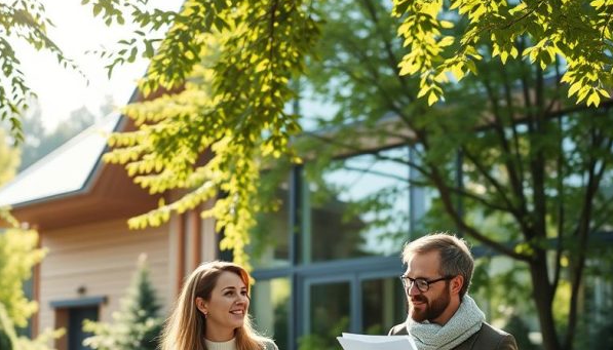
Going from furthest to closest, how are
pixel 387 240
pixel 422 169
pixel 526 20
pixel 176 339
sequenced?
pixel 387 240, pixel 422 169, pixel 526 20, pixel 176 339

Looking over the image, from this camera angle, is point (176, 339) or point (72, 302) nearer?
point (176, 339)

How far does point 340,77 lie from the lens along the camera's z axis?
1327 cm

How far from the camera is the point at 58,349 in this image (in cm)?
2263

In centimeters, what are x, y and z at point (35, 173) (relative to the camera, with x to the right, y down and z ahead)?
(-626, -3, 2319)

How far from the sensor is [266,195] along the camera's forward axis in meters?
13.5

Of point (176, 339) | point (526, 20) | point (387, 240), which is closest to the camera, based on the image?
point (176, 339)

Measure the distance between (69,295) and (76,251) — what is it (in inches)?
38.8

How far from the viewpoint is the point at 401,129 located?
1590 cm

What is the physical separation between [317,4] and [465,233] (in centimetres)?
364

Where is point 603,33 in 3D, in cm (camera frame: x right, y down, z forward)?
(166, -79, 574)

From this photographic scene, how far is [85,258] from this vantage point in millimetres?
22225

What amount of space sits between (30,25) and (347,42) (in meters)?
6.37

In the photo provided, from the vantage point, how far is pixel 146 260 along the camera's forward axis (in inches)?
806

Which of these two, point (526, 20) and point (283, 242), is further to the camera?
point (283, 242)

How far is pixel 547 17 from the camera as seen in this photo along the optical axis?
18.4ft

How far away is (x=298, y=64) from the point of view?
7822 mm

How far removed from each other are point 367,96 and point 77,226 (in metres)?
11.6

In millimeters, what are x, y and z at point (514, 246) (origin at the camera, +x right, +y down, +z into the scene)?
(2918, 1009, 14199)

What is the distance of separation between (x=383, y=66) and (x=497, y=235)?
371 centimetres

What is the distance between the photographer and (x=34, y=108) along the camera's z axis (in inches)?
2838

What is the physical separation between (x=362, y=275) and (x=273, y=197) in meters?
2.22

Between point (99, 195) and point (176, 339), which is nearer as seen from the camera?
point (176, 339)
